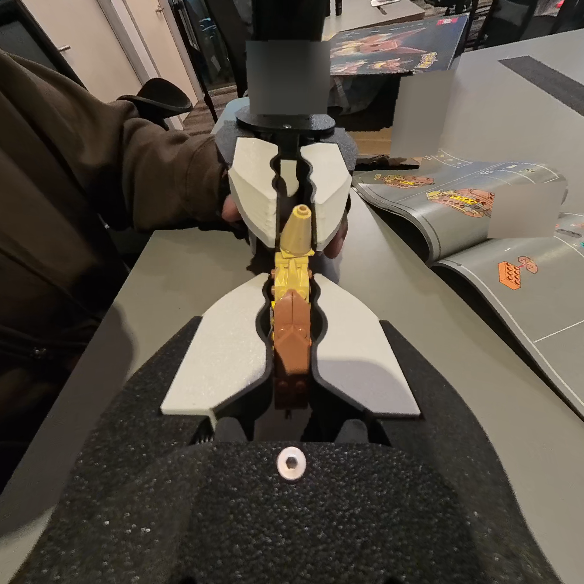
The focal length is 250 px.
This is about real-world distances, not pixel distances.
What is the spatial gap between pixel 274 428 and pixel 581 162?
0.418 metres

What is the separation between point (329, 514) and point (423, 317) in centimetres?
18.5

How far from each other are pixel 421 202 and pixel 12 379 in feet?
1.265

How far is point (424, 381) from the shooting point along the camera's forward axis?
72 mm

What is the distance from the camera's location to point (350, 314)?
0.099m

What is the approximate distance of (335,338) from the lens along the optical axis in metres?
0.086

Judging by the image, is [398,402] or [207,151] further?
[207,151]

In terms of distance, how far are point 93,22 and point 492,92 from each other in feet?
10.044

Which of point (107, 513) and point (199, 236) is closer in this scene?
point (107, 513)

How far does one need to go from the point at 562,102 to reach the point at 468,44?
10.157ft

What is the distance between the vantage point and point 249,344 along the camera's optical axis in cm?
8.3

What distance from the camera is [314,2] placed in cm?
14.2

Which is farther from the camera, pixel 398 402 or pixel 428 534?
pixel 398 402

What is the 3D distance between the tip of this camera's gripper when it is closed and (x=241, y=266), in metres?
0.136

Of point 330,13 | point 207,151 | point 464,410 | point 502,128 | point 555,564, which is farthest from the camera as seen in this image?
point 330,13

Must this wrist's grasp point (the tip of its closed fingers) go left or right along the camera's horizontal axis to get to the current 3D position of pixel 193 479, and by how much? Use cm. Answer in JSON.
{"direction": "left", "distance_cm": 1.9}

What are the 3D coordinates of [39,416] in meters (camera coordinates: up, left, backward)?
(-0.107, 0.217, -0.211)

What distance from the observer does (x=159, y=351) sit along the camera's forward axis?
80 mm

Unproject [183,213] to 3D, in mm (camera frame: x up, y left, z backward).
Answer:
(96, 133, -301)

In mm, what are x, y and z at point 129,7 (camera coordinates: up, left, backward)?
(2577, 1474, -2217)

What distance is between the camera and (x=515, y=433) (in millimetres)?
146

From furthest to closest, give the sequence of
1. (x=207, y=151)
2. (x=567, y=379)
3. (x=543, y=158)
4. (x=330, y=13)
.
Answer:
(x=330, y=13) > (x=543, y=158) > (x=207, y=151) > (x=567, y=379)

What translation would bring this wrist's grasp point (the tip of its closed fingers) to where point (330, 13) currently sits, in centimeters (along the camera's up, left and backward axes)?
(173.9, -24.0, -139.5)

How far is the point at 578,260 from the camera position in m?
0.181

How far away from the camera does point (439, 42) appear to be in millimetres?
355

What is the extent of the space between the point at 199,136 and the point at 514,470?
38.6 centimetres

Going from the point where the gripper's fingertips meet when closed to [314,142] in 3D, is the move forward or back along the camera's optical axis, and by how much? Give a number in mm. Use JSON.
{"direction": "forward", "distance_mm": 24}
